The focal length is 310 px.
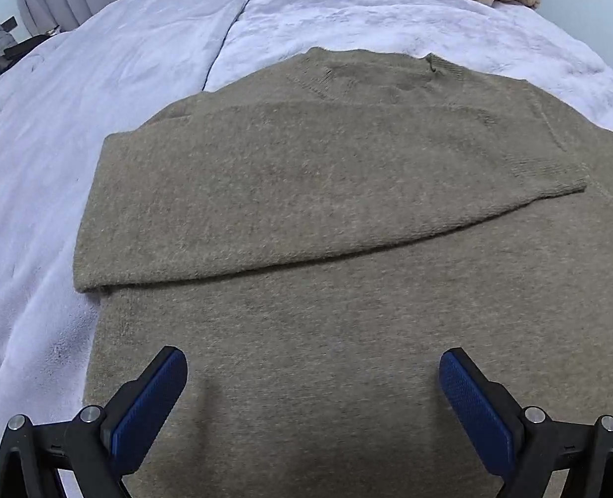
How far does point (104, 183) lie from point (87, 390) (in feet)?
0.48

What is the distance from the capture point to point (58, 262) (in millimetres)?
174

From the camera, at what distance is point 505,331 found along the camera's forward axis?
0.13m

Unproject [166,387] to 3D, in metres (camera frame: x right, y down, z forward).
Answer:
(-0.050, 0.048, 0.091)

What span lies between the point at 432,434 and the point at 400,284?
0.08 m

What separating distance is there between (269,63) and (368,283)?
0.25 meters

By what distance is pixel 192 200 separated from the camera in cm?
18.0

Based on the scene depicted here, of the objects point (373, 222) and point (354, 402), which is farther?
point (373, 222)

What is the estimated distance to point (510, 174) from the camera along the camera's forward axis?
7.03 inches

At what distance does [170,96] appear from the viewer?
0.849 ft

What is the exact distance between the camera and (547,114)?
20.8 cm

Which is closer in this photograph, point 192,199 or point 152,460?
point 152,460

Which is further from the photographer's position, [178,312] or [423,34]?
[423,34]

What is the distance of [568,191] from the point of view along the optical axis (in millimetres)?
168

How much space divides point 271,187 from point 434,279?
0.11m

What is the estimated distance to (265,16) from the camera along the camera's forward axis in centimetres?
34.4

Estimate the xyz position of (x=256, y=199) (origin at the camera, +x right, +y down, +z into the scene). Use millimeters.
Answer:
(-30, -30, 179)
